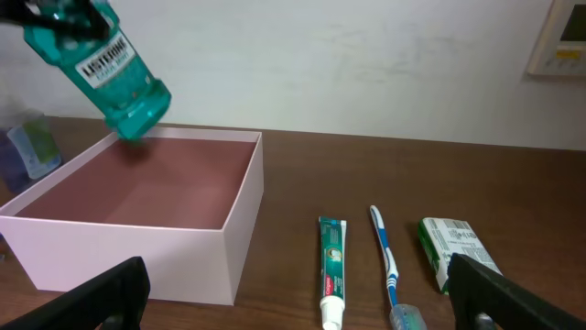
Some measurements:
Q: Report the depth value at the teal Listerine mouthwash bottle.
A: 27.8 centimetres
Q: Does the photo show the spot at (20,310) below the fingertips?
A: yes
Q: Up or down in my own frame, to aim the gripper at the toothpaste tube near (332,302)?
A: down
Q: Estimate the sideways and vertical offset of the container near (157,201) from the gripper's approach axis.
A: left by 18.5 centimetres / down by 14.5 centimetres
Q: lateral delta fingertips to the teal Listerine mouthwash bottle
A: left by 18.0 centimetres
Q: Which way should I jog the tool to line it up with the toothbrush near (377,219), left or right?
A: right
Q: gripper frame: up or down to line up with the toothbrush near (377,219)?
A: down
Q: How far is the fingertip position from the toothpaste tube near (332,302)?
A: 18.6 centimetres
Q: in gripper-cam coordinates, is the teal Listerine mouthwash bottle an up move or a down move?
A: up
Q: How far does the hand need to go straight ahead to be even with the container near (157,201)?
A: 27.7 centimetres
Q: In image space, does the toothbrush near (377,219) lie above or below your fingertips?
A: above
